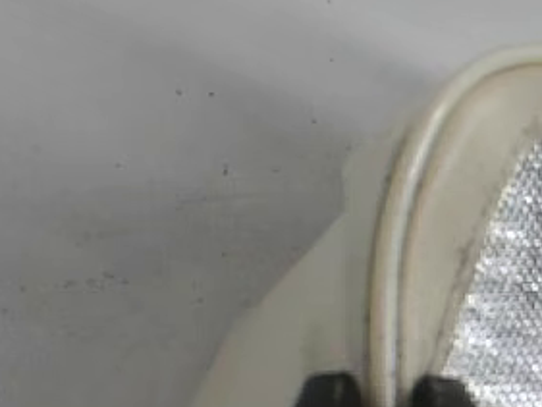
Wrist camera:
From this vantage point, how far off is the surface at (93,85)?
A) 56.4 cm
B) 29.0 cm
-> B
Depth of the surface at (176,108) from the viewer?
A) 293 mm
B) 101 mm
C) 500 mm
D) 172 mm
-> A
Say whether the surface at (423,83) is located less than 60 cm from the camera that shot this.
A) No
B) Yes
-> B
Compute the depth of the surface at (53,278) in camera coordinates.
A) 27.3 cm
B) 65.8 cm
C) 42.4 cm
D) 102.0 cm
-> A
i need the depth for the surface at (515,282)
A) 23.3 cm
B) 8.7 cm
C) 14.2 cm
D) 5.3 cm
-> C
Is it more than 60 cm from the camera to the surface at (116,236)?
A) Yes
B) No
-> B
